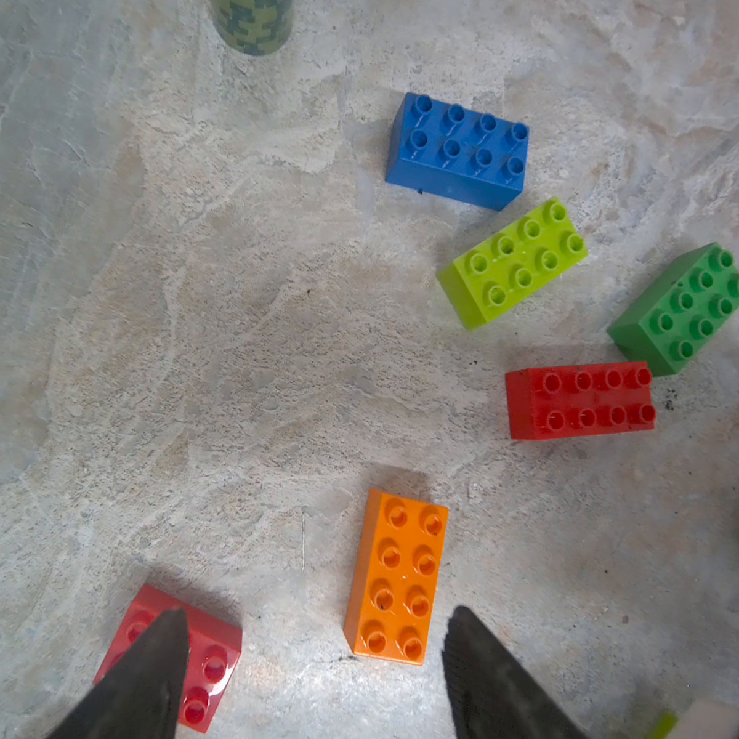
Q: is the red brick seen at <214, 645> more right than the gripper fingers
A) No
B) Yes
A: A
Q: Relative to the gripper, is the orange brick seen at <399, 577> on the left?
A) No
B) Yes
A: A
Q: In camera terms, does the TCP go up or down to point at the red brick seen at <214, 645>?
A) up
B) down
A: B
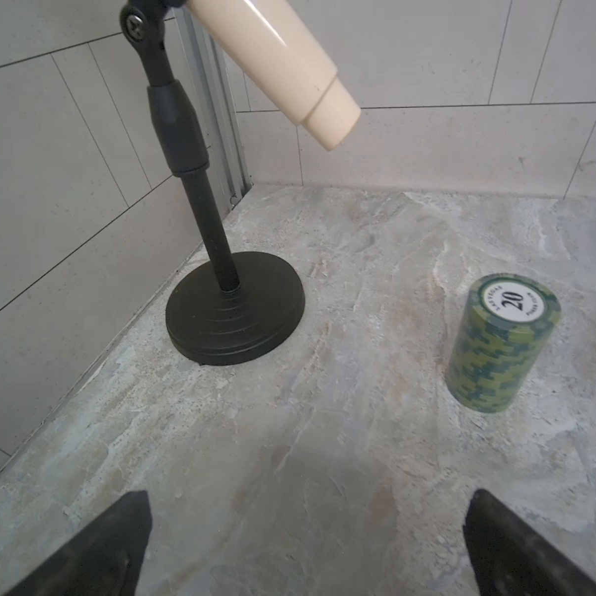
Q: is the black microphone stand seen at <235, 309> more right than the gripper fingers
A) No
B) Yes
A: A
